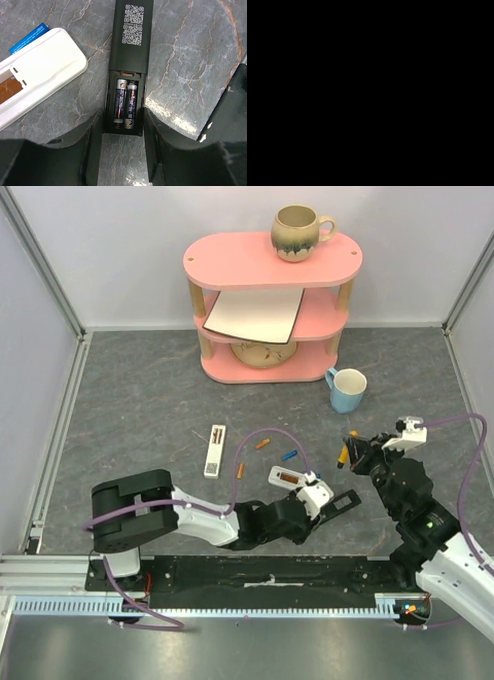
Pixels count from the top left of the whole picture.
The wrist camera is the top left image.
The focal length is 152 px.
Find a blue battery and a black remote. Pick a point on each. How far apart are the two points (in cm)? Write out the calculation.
Blue battery: at (29, 37), depth: about 14.1 cm
Black remote: at (129, 46), depth: about 14.6 cm
Difference across the image: about 9.5 cm
Depth difference = 14.6 - 14.1 = 0.5 cm
Distance = sqrt(difference across the image^2 + depth difference^2) = sqrt(9.5^2 + 0.5^2) = 9.5 cm
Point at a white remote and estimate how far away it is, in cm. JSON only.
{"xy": [39, 74], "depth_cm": 13.1}
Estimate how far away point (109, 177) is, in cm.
14.8
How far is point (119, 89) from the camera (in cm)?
14.7
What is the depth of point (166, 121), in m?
0.158
